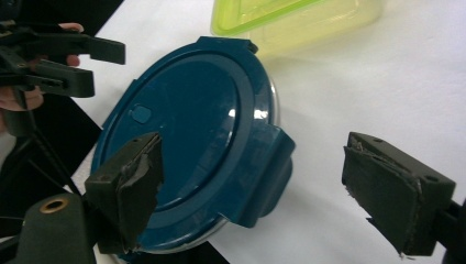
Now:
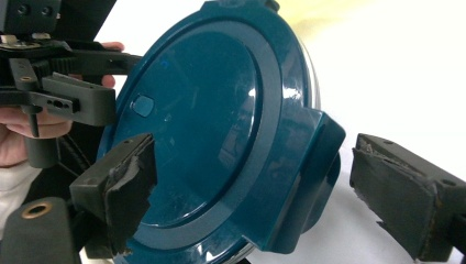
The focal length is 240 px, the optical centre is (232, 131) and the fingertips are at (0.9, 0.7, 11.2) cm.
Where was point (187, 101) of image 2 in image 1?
[180, 114]
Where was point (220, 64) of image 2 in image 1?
[209, 87]
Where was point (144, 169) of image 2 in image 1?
[153, 168]
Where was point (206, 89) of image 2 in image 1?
[197, 106]
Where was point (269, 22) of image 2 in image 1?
[249, 61]
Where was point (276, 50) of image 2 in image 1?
[252, 81]
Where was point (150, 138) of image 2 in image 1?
[157, 137]
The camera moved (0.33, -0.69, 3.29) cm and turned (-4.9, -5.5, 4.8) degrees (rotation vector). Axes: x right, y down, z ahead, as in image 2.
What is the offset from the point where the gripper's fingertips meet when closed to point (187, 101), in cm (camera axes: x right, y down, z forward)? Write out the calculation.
Same point in image 1: (180, 114)
Lens distortion: small
With the camera's turn undone = (180, 114) rotated by (4.9, 5.5, -4.8) degrees = (201, 97)
Disparity in x = 201 - 187 = 14 px
Pixels from centre = 201 - 232 = -31 px
Depth = (focal length * move right - pixels from centre * move ahead) / disparity = (240 * 0.33 - (-31) * 3.29) / 14 = (79.2 - (-101.99)) / 14 = 181.19 / 14 = 12.9 cm
Right of the camera = (x - centre x) * depth / focal length = (187 - 232) * 12.9 / 240 = -2.4 cm
Down from the camera = (y - centre y) * depth / focal length = (101 - 131) * 12.9 / 240 = -1.6 cm
From the fingertips = (right, down, depth) - fingertips = (-2.4, -1.6, 12.9) - (0.9, 0.7, 11.2) = (-3.3, -2.3, 1.7) cm
Is that point where the fingertips would close? no
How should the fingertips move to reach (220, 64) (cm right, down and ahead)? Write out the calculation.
Same point in image 1: (209, 87)
Lens distortion: small
With the camera's turn undone = (209, 87) rotated by (4.9, 5.5, -4.8) degrees = (227, 67)
Disparity in x = 227 - 220 = 7 px, too small to triangulate
Depth ~ 11.7 cm
Right of the camera = (x - centre x) * depth / focal length = (220 - 232) * 11.7 / 240 = -0.6 cm
Down from the camera = (y - centre y) * depth / focal length = (64 - 131) * 11.7 / 240 = -3.3 cm
From the fingertips = (right, down, depth) - fingertips = (-0.6, -3.3, 11.7) - (0.9, 0.7, 11.2) = (-1.5, -4.0, 0.5) cm
Is that point where the fingertips would close? no
